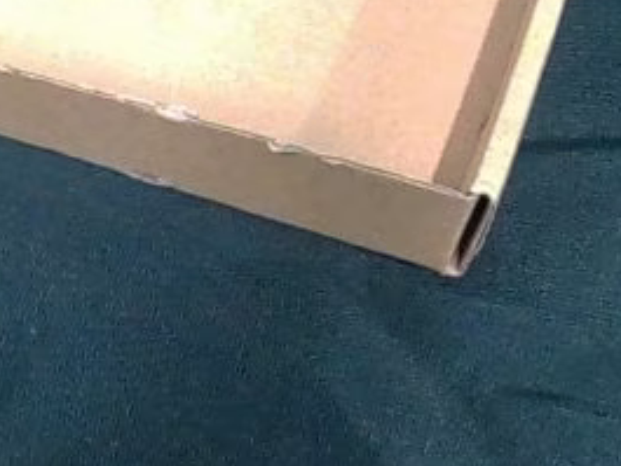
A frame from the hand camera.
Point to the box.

<97, 127>

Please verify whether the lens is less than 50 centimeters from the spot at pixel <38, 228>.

yes

